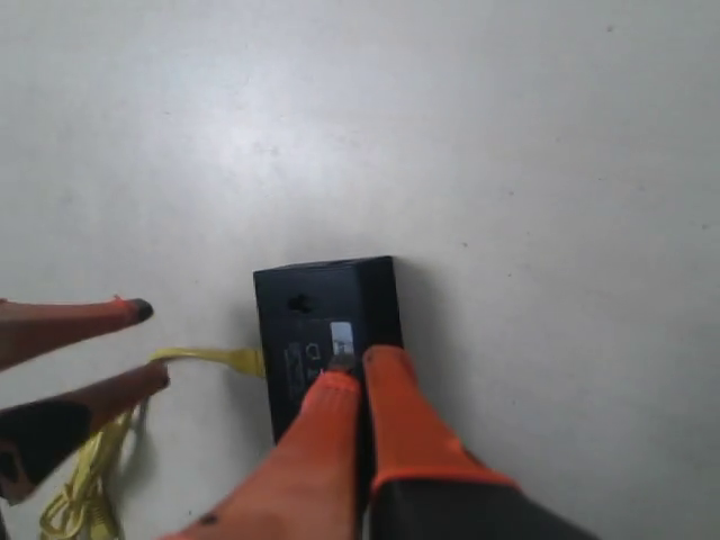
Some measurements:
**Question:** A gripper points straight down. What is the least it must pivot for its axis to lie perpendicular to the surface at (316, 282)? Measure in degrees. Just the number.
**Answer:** 2

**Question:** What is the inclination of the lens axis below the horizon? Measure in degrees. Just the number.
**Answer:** 54

